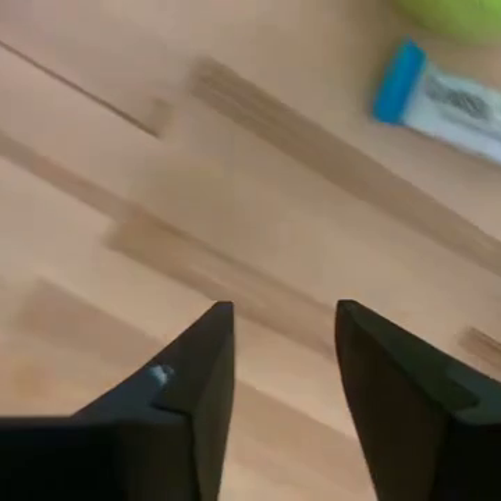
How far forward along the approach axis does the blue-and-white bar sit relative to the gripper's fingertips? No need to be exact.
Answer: 11 centimetres
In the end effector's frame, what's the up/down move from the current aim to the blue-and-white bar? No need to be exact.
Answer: 4 centimetres up
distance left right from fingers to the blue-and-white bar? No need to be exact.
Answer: 9 centimetres right
